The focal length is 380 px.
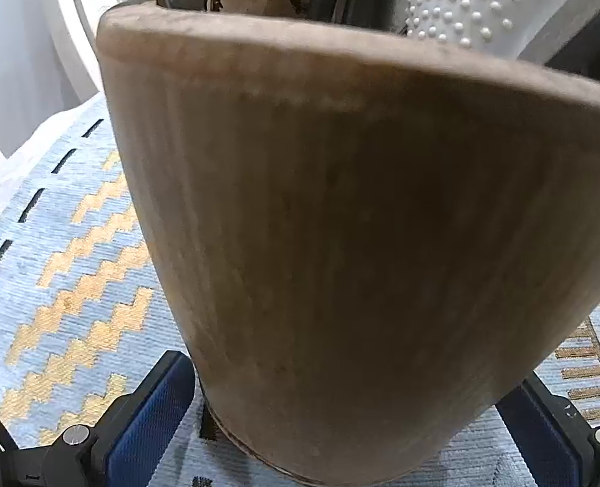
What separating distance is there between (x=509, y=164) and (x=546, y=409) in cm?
7.9

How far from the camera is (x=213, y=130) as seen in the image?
0.030m

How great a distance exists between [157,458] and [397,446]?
61 mm

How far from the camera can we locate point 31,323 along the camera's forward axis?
0.431 feet

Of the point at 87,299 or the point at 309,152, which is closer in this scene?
the point at 309,152

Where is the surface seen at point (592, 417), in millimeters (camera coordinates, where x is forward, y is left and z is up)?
(112, -119, -73)

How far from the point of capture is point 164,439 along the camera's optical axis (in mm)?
89

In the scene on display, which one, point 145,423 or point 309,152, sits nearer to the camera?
point 309,152

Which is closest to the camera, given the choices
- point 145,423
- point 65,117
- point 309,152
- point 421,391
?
point 309,152

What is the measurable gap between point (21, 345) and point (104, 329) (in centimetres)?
4.1

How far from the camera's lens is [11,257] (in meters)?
0.152

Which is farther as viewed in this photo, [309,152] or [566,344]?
[566,344]

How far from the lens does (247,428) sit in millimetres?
81

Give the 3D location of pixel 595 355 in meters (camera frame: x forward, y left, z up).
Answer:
(0.133, -0.136, -0.053)

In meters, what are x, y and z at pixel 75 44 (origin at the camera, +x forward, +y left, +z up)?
(0.318, 0.246, 0.210)

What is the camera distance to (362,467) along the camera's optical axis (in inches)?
3.14

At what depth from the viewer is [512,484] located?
0.098m

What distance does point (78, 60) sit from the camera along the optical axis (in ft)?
1.082

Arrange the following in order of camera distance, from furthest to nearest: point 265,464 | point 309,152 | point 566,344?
point 566,344 → point 265,464 → point 309,152

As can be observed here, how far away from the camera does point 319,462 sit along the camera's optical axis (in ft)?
0.258

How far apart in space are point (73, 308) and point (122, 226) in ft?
0.163

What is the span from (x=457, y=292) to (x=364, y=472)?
0.072 m

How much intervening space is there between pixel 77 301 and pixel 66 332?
15mm
